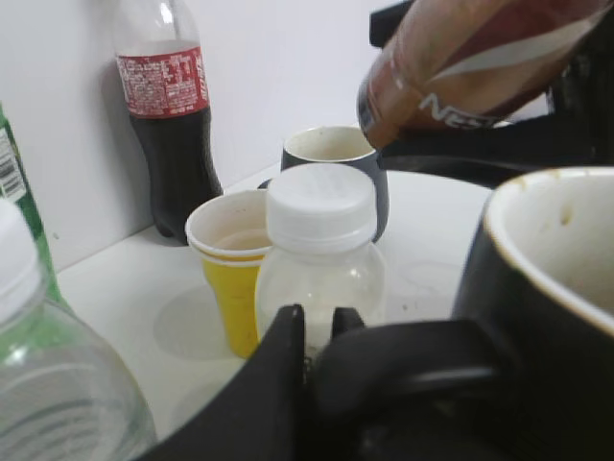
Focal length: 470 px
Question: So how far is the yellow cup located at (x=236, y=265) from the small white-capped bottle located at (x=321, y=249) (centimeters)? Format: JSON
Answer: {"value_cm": 9.7}

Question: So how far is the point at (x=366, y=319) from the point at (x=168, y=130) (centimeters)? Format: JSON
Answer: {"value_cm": 24.6}

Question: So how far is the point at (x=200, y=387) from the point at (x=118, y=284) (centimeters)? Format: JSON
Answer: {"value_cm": 12.8}

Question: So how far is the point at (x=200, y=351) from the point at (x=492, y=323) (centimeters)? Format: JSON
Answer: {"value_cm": 24.7}

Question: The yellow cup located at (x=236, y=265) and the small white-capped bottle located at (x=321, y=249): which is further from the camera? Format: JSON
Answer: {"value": "yellow cup"}

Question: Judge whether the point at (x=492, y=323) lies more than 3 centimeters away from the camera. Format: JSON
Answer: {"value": true}

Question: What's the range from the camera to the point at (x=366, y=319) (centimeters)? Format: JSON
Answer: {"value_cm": 16.5}

